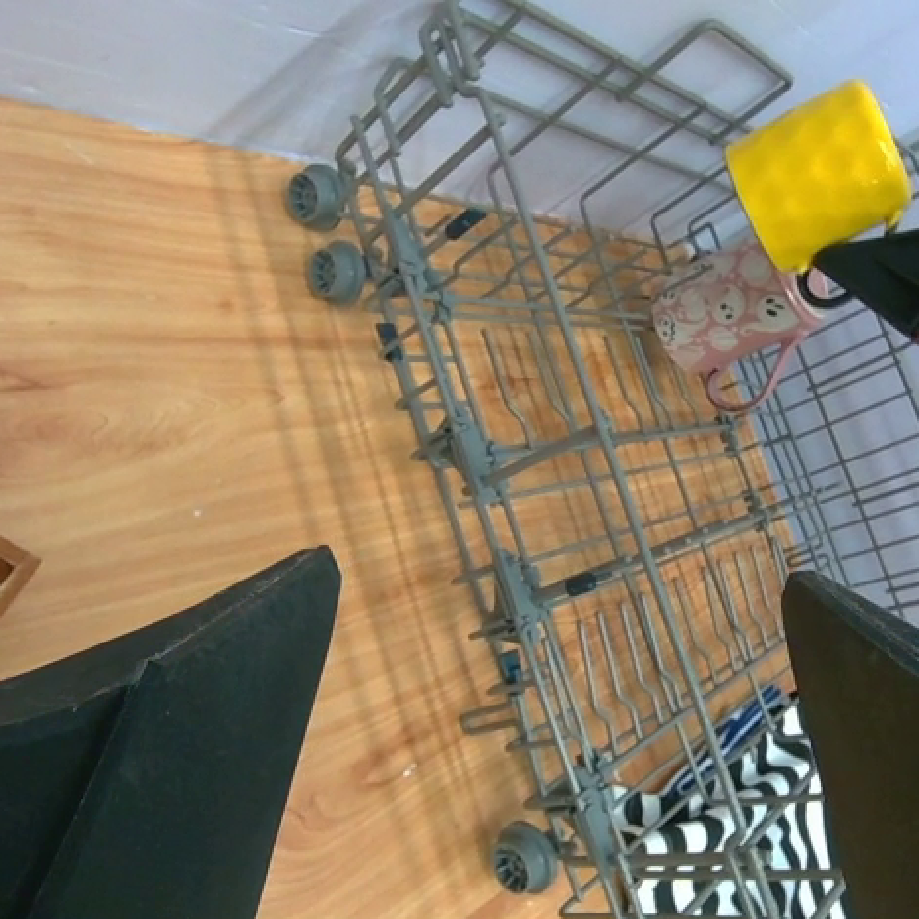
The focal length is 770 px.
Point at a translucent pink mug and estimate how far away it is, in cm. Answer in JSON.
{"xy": [727, 306], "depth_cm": 59.0}
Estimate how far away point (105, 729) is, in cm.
7.5
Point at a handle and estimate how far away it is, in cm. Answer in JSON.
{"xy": [721, 404], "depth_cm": 65.4}
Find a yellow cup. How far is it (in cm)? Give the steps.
Location: (817, 176)
Edge pixels: (788, 112), (851, 236)
Size in the image = √((851 − 788)² + (236 − 112)²) = 139 px
Physical size ≈ 8.1 cm
Depth = focal length × physical size ÷ size in the image = 770 × 8.1 ÷ 139 = 44.9 cm
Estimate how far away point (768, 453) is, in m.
0.758
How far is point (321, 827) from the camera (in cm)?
34.4
